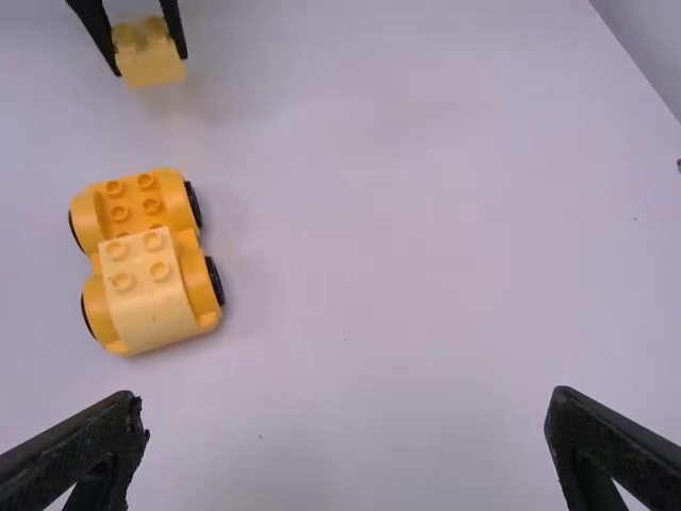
Question: From the camera's view, does the pale-yellow block at column 152, row 314 sit left or right of the gripper? Answer in JSON.
Answer: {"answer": "left"}

Question: Judging by the image, which way, down or up, should the pale-yellow block at column 152, row 314 go to reach the mounted yellow block at column 147, row 59? Answer in JSON.
Answer: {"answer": "up"}

Question: The mounted yellow block at column 147, row 59 right or left of gripper? Answer in JSON.
Answer: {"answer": "left"}

